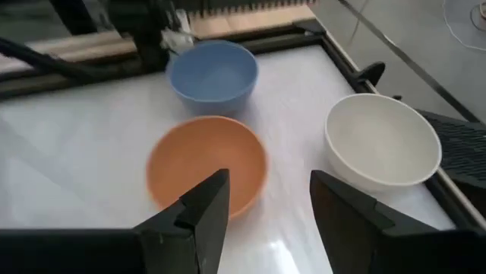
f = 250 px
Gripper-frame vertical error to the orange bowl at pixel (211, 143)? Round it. 3 inches down
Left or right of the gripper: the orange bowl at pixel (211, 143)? left
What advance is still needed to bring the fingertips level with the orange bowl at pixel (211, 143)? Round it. ~10 inches
